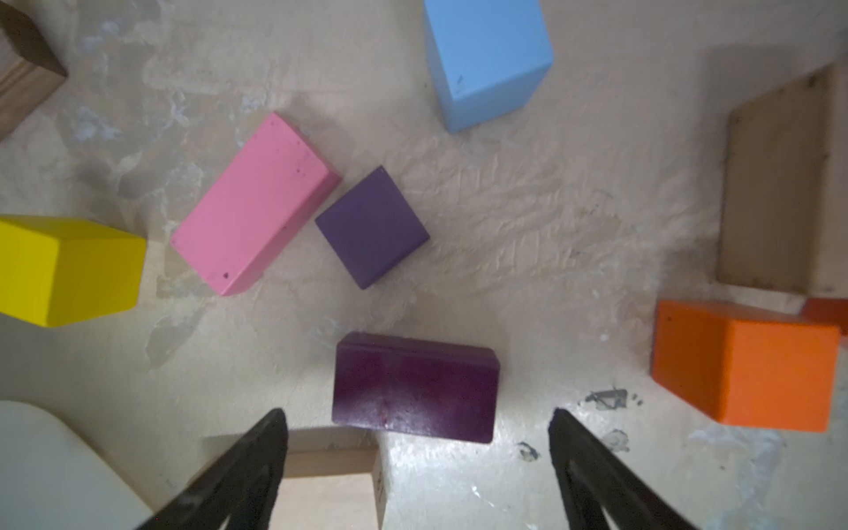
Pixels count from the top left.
- If the yellow cube at (68,270) were pushed directly toward the centre of the photo, which way would it move in the image, left or right?
= right
- If the arm adds an item to the left end of the row formed by the yellow cube at (68,270) and the purple oblong brick at (414,387), which one does it go next to, the purple oblong brick at (414,387) or the yellow cube at (68,270)?
= the yellow cube
- If this photo were flipped vertically, top to bottom, would the purple oblong brick at (414,387) be on the left or right side of the pink bar?
= right
